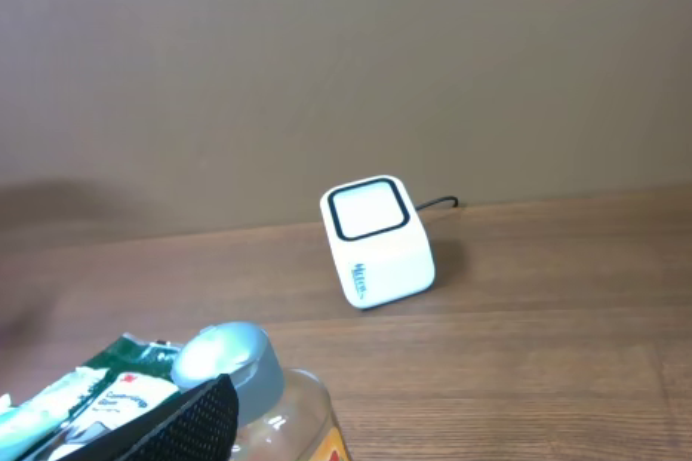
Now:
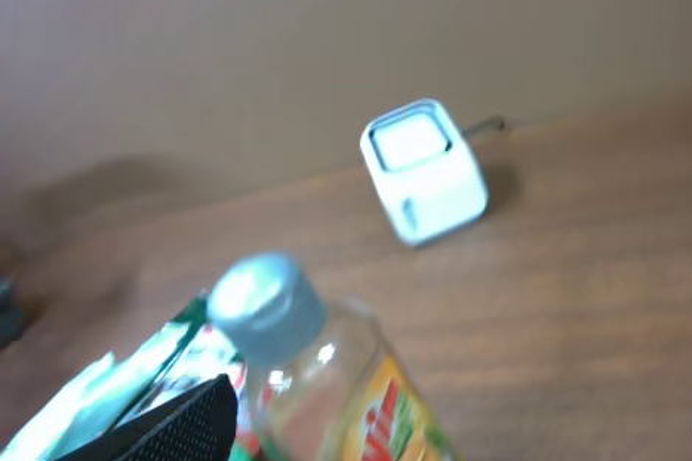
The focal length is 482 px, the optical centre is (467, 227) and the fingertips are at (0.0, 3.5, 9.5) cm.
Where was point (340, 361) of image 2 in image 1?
[291, 429]
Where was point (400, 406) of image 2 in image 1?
out of view
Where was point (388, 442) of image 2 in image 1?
out of view
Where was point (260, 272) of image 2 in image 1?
[230, 338]
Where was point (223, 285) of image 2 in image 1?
[191, 347]
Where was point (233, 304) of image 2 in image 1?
[200, 367]
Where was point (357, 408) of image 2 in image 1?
out of view
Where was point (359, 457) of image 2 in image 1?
out of view
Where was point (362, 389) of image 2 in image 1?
[307, 457]
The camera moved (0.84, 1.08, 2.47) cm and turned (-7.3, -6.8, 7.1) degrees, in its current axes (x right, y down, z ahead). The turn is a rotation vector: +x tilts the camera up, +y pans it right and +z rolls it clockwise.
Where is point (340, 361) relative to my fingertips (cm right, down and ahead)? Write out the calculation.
Match in image 1: (291, 429)
Lens distortion: small
Corrected for the turn = (291, 429) rotated by (7.3, 6.8, -7.1) degrees = (380, 370)
Disparity in x = 380 − 340 = 40 px
Pixels from centre = 380 − 467 = -87 px
Depth = (focal length × move right − pixels from centre × move ahead) ÷ disparity = (482 × 0.84 − (-87) × 2.47) ÷ 40 = (404.88 − (-214.89)) ÷ 40 = 619.77 ÷ 40 = 15.5 cm
Right of the camera = (x − centre x) × depth ÷ focal length = (340 − 467) × 15.5 ÷ 482 = -4.1 cm
Down from the camera = (y − centre y) × depth ÷ focal length = (361 − 227) × 15.5 ÷ 482 = 4.3 cm
Offset = (right, down, depth) − fingertips = (-4.1, 4.3, 15.5) − (0.0, 3.5, 9.5) = (-4.1, 0.8, 6.0) cm
Between the fingers? no
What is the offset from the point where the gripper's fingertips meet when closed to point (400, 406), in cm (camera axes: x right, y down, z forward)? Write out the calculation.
Match in image 1: out of view, so can't triangulate
Depth by eye ≈ 18.2 cm
Right of the camera = (x − centre x) × depth ÷ focal length = (400 − 467) × 18.2 ÷ 482 = -2.5 cm
Down from the camera = (y − centre y) × depth ÷ focal length = (406 − 227) × 18.2 ÷ 482 = 6.8 cm
Offset = (right, down, depth) − fingertips = (-2.5, 6.8, 18.2) − (0.0, 3.5, 9.5) = (-2.5, 3.3, 8.7) cm
Between the fingers? no
